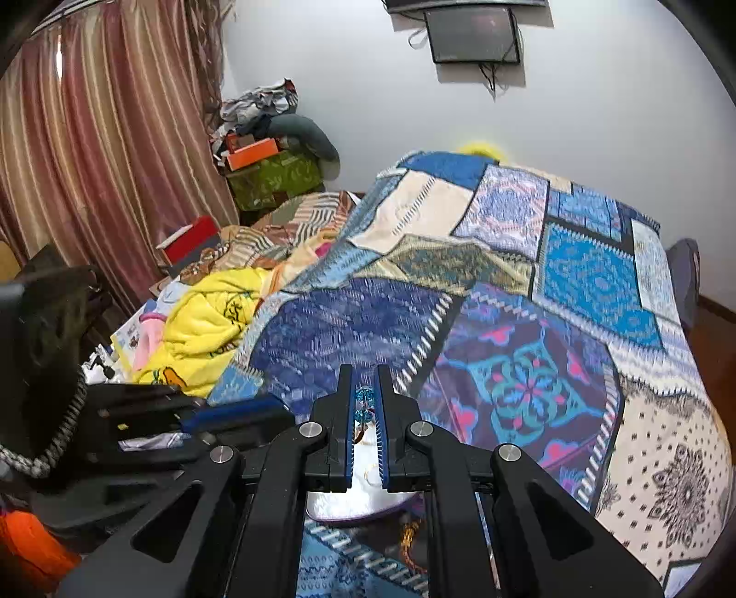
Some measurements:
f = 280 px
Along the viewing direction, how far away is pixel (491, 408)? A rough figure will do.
21cm
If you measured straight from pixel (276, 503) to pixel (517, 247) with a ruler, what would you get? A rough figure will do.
53cm
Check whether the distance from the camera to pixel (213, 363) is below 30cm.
No
